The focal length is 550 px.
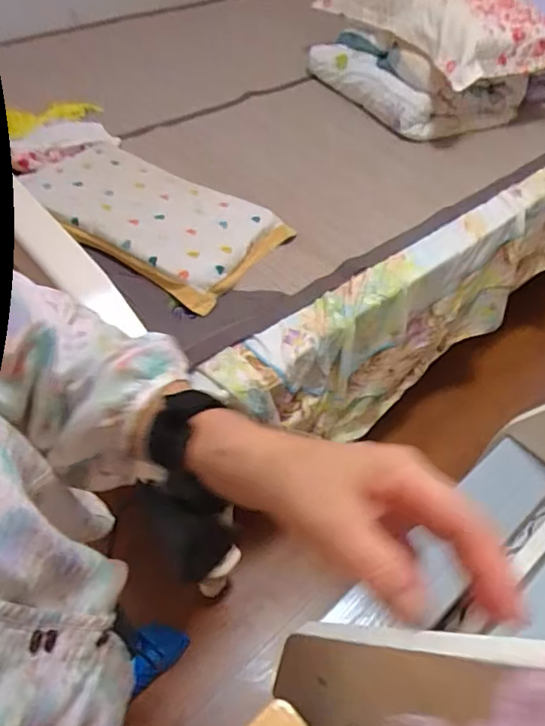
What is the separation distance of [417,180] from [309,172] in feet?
0.870

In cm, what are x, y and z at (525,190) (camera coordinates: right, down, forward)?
(61.7, -42.1, 134.7)

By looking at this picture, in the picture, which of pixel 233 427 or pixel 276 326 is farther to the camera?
pixel 276 326

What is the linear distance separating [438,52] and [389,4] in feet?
0.731

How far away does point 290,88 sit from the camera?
1598 millimetres

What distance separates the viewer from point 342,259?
1.141 m

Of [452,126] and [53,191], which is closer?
[53,191]

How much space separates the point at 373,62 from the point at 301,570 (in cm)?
139.0

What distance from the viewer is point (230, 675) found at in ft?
3.805

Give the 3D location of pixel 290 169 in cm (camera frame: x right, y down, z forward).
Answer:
(4.5, -49.1, 139.3)

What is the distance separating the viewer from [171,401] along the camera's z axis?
0.318 meters

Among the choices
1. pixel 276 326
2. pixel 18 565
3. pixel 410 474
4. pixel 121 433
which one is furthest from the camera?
pixel 276 326

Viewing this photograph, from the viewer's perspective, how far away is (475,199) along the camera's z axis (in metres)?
1.290

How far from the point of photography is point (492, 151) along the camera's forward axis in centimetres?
148.4

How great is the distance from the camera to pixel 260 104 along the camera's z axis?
1532 millimetres

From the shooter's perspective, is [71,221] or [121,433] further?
[71,221]

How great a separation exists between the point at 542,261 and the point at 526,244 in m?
0.225

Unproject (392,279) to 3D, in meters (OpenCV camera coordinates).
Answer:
(0.239, -0.167, 1.099)

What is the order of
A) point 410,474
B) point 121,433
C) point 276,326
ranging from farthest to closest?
point 276,326 > point 121,433 > point 410,474

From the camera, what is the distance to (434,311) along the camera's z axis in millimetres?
1281

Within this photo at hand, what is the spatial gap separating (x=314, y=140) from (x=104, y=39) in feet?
2.544

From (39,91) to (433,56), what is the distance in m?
1.107

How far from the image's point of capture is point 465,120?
1.500 meters
